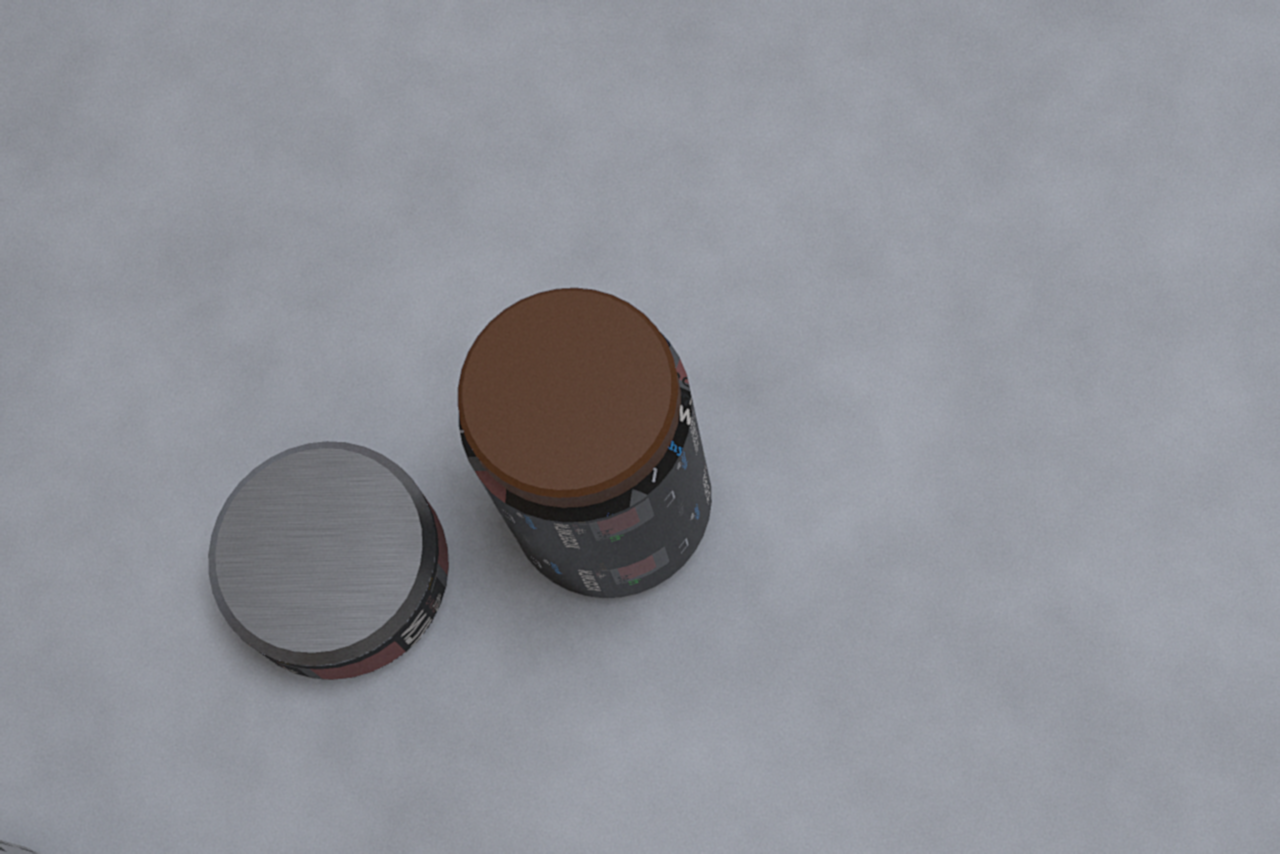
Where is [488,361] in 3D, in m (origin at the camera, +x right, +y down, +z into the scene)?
(-0.049, -0.021, 0.628)

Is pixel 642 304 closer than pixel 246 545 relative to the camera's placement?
No

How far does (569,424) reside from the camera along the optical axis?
61.8 cm

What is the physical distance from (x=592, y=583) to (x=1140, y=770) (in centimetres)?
20.6

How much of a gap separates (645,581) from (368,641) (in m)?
0.10

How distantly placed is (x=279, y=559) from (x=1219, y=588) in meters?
0.34

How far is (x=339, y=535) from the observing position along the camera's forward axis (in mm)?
717

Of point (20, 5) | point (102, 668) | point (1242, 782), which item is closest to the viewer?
point (1242, 782)

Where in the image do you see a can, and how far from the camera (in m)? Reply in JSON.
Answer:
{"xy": [328, 560], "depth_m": 0.714}

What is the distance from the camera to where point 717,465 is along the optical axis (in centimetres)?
74.8

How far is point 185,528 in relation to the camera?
0.76 metres

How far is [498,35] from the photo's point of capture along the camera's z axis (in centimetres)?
81.5

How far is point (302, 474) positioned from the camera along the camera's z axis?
725 mm

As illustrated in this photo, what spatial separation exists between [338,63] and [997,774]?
15.46 inches

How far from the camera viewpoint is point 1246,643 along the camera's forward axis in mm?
708

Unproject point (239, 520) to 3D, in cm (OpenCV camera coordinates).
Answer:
(-14.7, 3.4, 72.2)

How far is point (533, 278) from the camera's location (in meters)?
0.78

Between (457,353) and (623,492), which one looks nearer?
(623,492)
